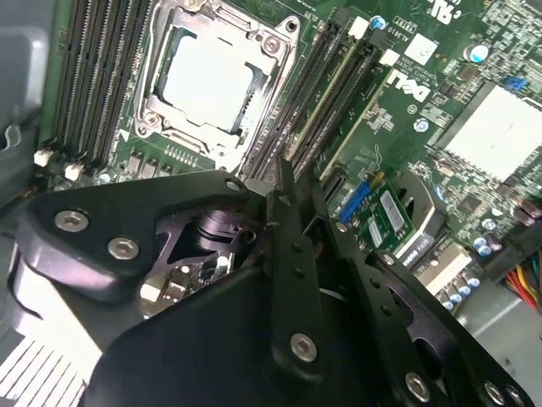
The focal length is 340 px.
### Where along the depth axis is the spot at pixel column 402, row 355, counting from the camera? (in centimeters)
7.2

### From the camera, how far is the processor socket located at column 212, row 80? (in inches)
7.4

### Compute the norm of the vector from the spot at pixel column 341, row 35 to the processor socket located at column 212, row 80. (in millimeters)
73

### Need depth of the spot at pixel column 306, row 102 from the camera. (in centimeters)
19.4

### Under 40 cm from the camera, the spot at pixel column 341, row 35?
Yes

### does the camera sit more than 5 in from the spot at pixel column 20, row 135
Yes

